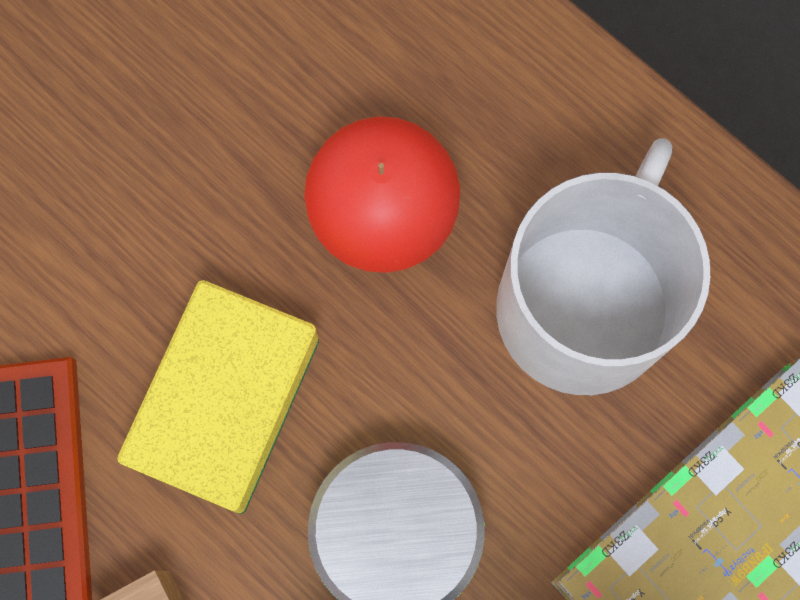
Query: distance from pixel 178,395 to the mug seen at 602,280?
Result: 22.6 cm.
Query: How far away from the viewer does the mug seen at 602,280 sit?
Result: 65.5 cm.
Query: Compare pixel 419,52 with the can seen at 396,526: which one is closer to the camera?
Result: The can seen at 396,526.
Query: How far does the sponge seen at 220,397 lie from the point of view of this shot?
Result: 61.3 cm.
